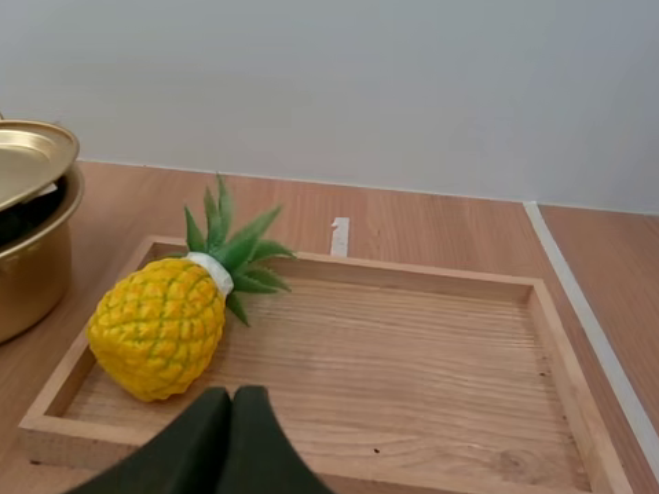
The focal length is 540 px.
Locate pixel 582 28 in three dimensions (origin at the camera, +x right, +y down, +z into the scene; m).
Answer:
(0.184, -0.159, 0.405)

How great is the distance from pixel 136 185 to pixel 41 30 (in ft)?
0.471

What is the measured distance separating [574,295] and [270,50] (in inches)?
11.41

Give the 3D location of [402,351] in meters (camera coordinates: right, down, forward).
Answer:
(0.041, 0.059, 0.302)

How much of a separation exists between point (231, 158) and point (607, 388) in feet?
1.112

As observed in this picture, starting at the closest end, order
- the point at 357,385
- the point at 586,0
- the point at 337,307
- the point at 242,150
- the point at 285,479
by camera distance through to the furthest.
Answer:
the point at 285,479, the point at 357,385, the point at 337,307, the point at 586,0, the point at 242,150

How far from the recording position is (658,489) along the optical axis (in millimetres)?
251

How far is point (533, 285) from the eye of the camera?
340mm

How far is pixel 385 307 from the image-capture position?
33.2cm

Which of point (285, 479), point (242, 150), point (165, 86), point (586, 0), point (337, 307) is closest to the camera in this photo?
point (285, 479)

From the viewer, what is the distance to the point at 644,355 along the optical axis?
12.94 inches

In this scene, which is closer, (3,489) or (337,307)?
(3,489)

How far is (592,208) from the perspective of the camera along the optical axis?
0.484m

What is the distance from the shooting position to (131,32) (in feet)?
1.389

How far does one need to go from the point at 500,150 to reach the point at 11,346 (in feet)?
1.277

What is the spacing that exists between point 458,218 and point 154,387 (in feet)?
0.977

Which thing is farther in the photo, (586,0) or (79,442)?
(586,0)

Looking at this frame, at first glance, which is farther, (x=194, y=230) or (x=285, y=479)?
(x=194, y=230)

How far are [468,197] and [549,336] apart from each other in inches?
7.96

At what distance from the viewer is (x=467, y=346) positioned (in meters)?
0.310

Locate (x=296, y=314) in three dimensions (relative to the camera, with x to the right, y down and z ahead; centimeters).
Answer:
(-2.0, 4.1, 32.1)

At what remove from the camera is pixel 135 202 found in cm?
43.4

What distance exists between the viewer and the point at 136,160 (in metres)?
0.488
